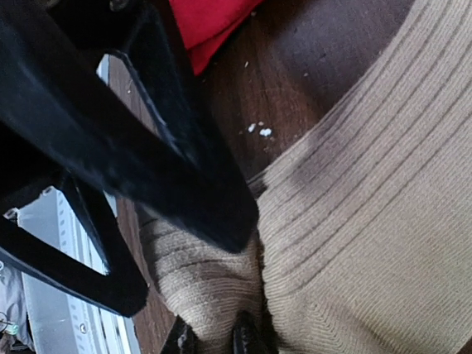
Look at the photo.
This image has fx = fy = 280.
Left of the end effector or right of it, where's the plain tan-brown ribbed knit sock seen at [366, 202]?
Answer:
Right.
